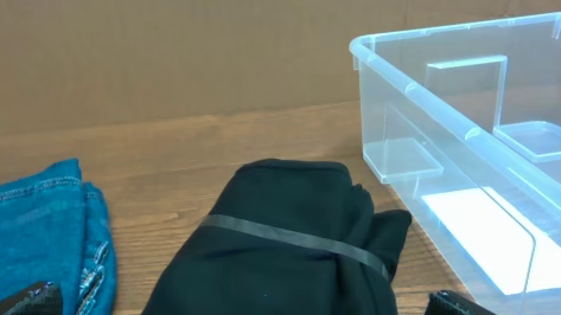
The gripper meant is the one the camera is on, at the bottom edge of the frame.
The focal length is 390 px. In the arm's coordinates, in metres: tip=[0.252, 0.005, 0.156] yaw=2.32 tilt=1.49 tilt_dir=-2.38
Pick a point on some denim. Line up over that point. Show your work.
Denim: pixel (20, 233)
Going straight down, the gripper lands: below the image
Gap right in the image ≈ -0.202 m
Gap up in the image ≈ 0.184 m
Image right, in the arm's axes = (cos(yaw), sin(yaw)) = (cos(2.32), sin(2.32)) = (-0.681, 0.732)
Image up, in the arm's axes = (-sin(yaw), cos(yaw)) = (-0.732, -0.681)
Move = gap right × image right + gap up × image up = -0.202 × (-0.681, 0.732) + 0.184 × (-0.732, -0.681) = (0.003, -0.273) m
Goal = tip + move = (0.252, 0.005) + (0.003, -0.273) = (0.255, -0.268) m
Length of the move = √(0.003² + (-0.273)²) = 0.273 m
Already lined up (within 0.02 m)? 0.273 ≥ 0.02, so no
